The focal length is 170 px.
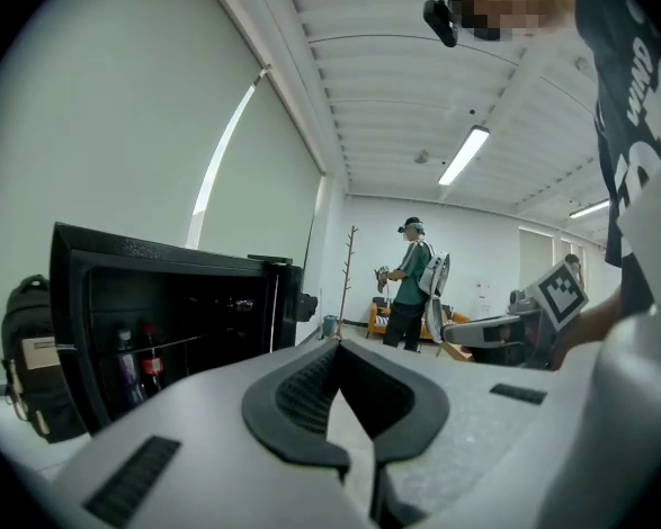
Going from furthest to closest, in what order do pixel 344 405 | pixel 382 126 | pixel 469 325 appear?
pixel 382 126, pixel 344 405, pixel 469 325

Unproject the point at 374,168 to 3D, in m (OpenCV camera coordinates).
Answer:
(0.769, -1.715, 2.694)

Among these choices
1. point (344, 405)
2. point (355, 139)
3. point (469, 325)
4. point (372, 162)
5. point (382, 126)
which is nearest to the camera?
point (469, 325)

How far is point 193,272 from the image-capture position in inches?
8.27

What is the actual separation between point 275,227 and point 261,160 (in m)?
0.630

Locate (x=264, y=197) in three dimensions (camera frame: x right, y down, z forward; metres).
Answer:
(-0.575, -0.571, 1.350)

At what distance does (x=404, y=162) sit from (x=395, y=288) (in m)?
2.309

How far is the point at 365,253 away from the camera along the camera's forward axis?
3341 mm

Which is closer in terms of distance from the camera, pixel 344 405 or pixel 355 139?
pixel 344 405

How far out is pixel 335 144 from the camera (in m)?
2.092

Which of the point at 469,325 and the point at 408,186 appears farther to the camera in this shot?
the point at 408,186

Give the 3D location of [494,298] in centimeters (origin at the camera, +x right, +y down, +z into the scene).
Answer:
(332.5, 74.3, 257.3)

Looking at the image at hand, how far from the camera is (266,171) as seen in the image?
130.0 cm

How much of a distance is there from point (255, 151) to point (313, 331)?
2.350 metres

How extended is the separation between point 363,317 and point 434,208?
8.869ft

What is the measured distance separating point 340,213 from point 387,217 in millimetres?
990

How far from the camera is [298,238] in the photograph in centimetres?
216.2

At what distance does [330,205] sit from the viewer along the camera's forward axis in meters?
2.535

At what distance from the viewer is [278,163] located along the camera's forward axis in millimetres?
1434

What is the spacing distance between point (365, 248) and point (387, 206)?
3.339ft

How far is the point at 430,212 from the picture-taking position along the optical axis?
10.148ft

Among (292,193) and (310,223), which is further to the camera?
(310,223)

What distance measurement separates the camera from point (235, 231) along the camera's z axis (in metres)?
1.120
